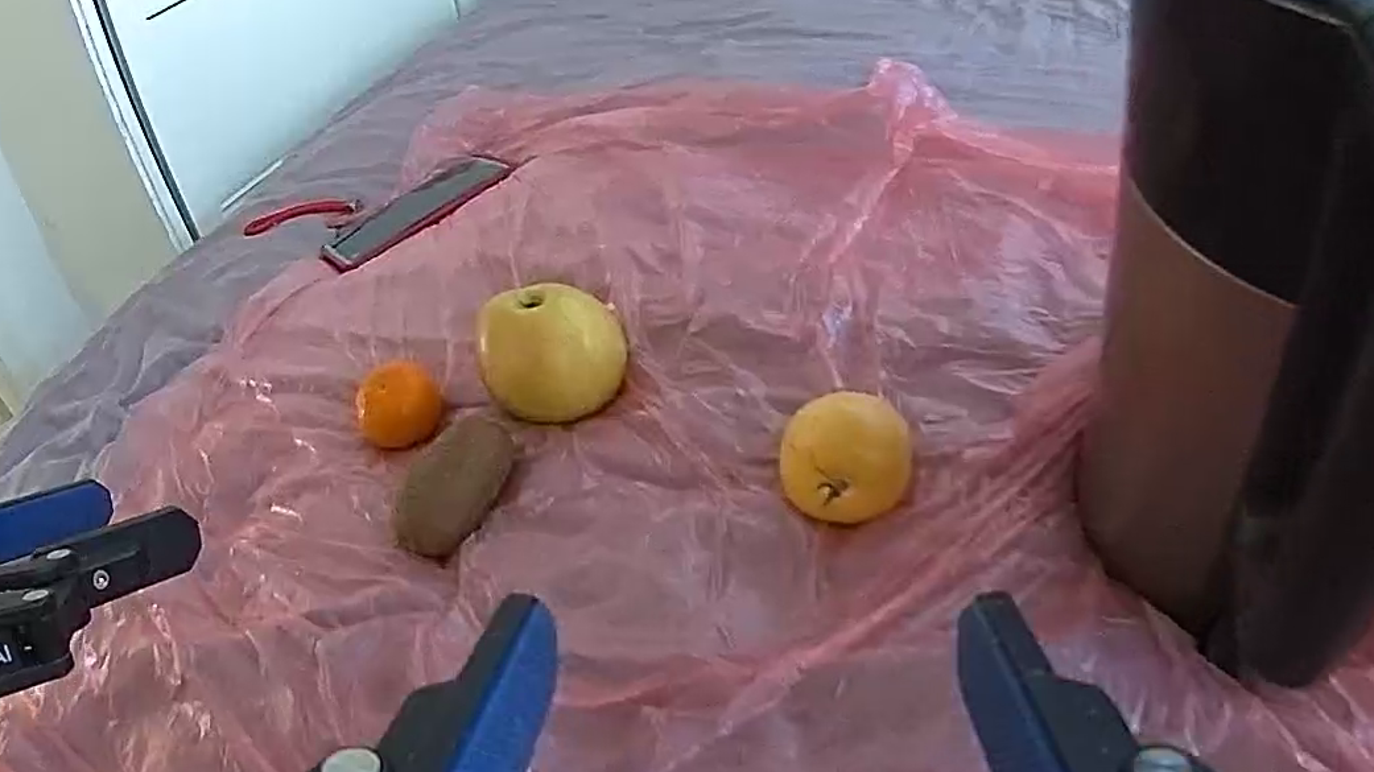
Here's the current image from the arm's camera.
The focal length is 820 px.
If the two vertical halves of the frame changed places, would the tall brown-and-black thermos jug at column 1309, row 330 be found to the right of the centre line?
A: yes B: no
B
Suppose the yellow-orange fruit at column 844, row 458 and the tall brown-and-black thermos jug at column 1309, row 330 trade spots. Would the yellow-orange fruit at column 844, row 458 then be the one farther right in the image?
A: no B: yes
B
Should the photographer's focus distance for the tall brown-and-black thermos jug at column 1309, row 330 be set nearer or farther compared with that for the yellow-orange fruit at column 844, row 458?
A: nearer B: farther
A
